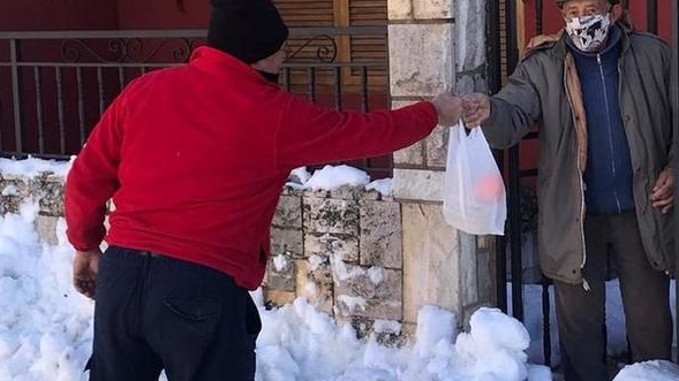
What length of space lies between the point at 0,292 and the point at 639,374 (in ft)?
11.7

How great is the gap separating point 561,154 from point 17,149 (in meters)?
3.95

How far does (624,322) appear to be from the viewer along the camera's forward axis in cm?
651

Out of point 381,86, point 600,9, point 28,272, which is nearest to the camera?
point 600,9

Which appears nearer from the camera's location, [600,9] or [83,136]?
[600,9]

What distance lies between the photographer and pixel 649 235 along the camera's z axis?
5166 millimetres

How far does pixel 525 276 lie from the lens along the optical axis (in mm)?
7391

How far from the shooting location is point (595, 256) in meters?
5.38

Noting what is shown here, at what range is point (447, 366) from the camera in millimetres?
5361

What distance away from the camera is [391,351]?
581 cm

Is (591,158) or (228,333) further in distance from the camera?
(591,158)

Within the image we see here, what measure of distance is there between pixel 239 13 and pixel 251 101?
31cm

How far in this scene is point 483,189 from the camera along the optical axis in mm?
5225

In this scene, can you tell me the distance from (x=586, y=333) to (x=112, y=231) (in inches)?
82.7

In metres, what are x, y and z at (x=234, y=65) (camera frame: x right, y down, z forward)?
(-0.34, -0.41, 4.31)

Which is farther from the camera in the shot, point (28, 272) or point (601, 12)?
point (28, 272)

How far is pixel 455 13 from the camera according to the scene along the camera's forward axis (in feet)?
18.1

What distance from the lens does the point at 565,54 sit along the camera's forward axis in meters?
5.19

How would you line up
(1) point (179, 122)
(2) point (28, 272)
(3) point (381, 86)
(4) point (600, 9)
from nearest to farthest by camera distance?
(1) point (179, 122)
(4) point (600, 9)
(2) point (28, 272)
(3) point (381, 86)

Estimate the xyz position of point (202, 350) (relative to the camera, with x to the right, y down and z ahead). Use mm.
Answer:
(-448, 524, 4284)

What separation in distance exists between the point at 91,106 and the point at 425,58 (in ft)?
19.4

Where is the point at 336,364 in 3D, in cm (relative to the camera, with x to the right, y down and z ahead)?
(-2, 79, 593)

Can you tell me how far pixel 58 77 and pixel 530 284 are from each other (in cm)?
289
